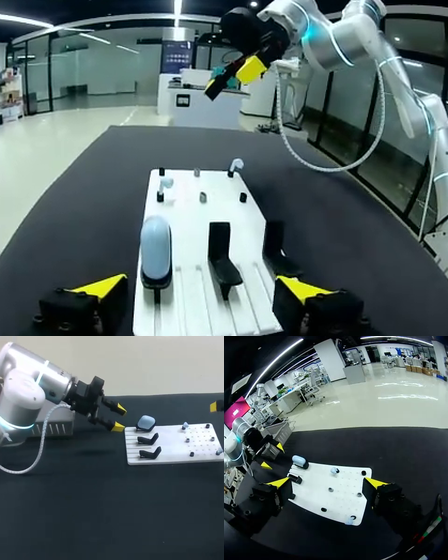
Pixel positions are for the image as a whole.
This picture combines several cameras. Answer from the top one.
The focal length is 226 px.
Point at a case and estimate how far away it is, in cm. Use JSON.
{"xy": [155, 247], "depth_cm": 16.4}
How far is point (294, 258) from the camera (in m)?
0.243
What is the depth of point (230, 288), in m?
0.177
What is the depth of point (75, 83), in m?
4.089
